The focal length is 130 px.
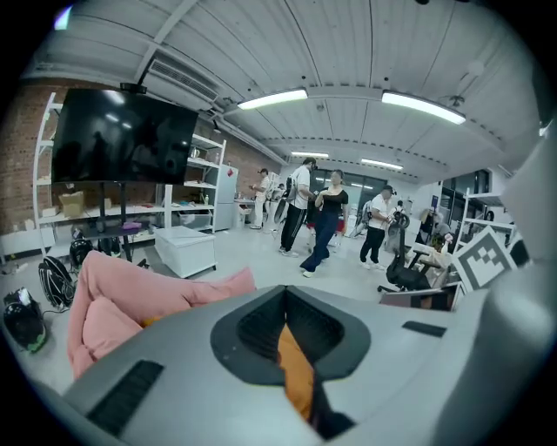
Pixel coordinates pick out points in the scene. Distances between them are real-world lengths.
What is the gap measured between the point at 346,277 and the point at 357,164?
428.4 centimetres

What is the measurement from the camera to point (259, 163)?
4.376 meters

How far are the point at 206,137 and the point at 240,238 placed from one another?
2.430m

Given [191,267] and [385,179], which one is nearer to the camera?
[191,267]

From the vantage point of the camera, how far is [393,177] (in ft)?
12.259

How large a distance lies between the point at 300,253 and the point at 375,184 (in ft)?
13.188

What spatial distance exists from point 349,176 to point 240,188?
3.934m

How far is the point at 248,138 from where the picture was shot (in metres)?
3.166

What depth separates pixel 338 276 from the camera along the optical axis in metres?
1.865

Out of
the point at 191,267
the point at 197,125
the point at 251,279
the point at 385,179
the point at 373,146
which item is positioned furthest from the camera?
the point at 385,179

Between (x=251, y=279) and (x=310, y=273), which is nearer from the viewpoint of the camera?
(x=251, y=279)

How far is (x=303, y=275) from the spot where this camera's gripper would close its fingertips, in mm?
1827

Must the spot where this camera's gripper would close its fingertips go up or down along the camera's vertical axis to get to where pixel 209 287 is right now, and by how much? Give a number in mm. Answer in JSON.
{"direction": "down", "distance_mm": 202}

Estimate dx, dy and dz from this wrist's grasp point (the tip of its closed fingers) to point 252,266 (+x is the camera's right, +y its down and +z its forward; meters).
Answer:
(-0.399, 0.562, 1.670)

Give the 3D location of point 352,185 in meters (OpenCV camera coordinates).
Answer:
(2.716, -1.404, 4.514)

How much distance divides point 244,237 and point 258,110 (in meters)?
2.829

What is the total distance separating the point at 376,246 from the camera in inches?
87.08

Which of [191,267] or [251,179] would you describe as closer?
[191,267]

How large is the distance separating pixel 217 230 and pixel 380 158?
495.4cm

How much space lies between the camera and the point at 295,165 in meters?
5.052

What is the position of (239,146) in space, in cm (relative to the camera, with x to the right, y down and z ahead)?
(-117.6, -217.5, 340.4)

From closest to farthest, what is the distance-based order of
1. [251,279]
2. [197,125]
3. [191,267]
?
1. [251,279]
2. [191,267]
3. [197,125]

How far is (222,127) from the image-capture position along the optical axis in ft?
8.321

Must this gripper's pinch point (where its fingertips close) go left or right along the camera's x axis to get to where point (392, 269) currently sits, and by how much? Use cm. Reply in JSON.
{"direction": "right", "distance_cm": 130.6}

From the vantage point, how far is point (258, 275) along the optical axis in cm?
159.9

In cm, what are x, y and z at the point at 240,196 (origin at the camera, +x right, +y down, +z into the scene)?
(-123.5, -80.1, 393.4)

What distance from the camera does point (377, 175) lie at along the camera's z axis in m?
4.020
